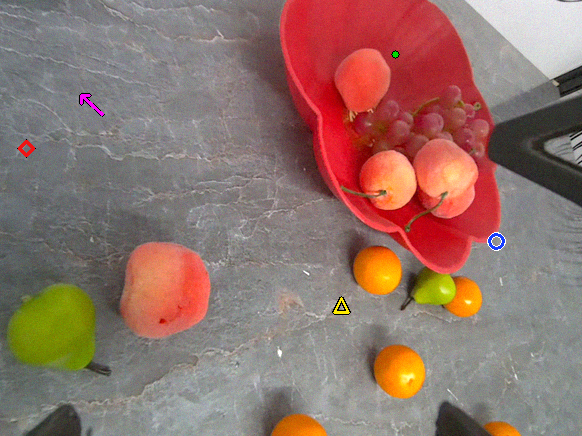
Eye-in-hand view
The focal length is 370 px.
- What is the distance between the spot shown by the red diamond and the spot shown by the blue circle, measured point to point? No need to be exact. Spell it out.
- Four hundred fifty-two millimetres
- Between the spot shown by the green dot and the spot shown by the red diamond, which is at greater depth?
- The spot shown by the green dot
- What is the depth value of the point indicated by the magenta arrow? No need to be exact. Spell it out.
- One hundred eighty-four millimetres
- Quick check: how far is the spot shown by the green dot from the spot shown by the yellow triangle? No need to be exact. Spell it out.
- Two hundred thirty-eight millimetres
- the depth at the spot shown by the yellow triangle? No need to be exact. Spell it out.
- Two hundred sixty-six millimetres
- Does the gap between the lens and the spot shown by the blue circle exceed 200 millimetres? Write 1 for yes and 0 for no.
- 1
